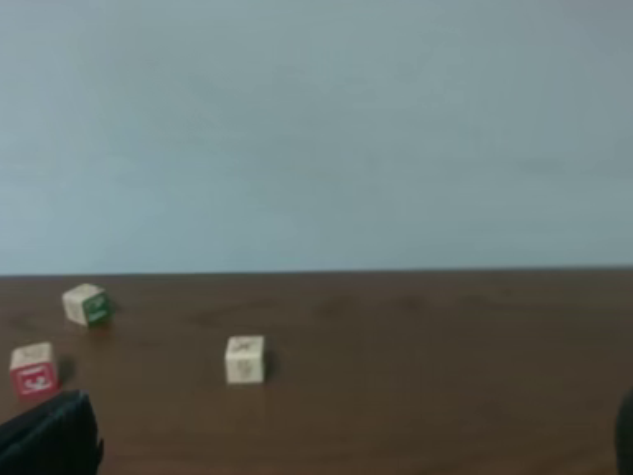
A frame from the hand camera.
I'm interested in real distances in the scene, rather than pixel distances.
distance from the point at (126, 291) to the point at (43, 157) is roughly 19 centimeters
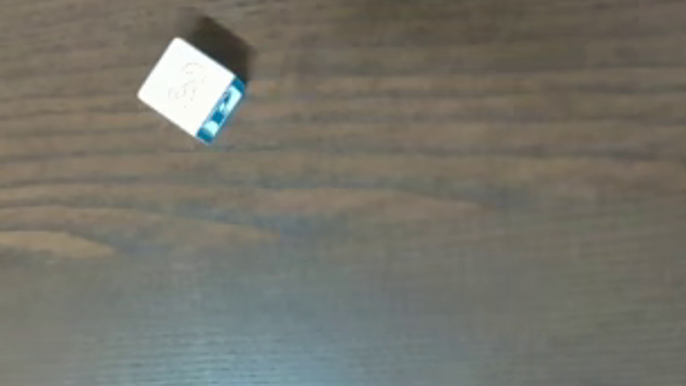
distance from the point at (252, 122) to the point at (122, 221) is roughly 7 centimeters
